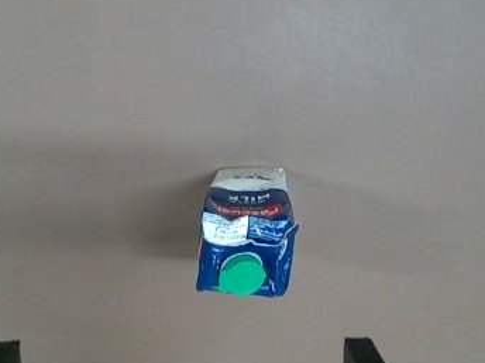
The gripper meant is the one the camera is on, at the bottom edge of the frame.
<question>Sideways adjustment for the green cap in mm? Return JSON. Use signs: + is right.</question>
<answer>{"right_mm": 30}</answer>
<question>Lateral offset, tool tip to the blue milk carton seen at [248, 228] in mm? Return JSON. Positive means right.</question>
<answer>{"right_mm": 35}</answer>
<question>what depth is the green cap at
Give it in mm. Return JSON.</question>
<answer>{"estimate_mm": 401}</answer>
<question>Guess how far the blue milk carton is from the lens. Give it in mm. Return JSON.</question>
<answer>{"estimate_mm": 399}</answer>
